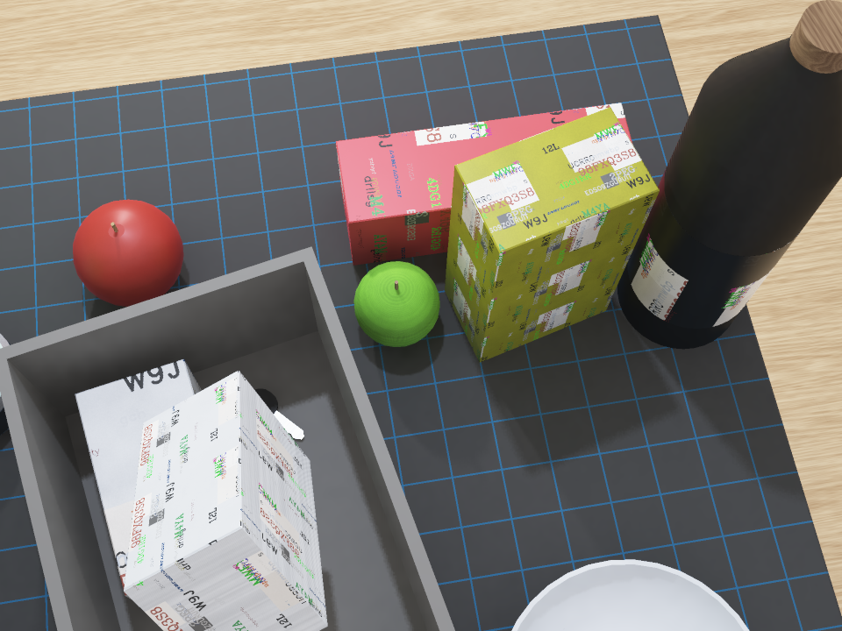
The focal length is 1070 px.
- the bottle at <739, 184> depth: 56.1 centimetres
- true distance pixel <491, 293> to the bottle at <739, 184>: 16.2 centimetres
- depth reading for the box at <544, 231>: 60.1 centimetres
- distance camera to pixel <157, 628>: 68.9 centimetres
- camera range to pixel <239, 355>: 75.6 centimetres
- measured depth of pixel <645, 194>: 61.0 centimetres
- range the box at <544, 231> to pixel <157, 628>: 35.5 centimetres
- pixel <108, 350> ↔ pixel <645, 194> distance: 34.3 centimetres
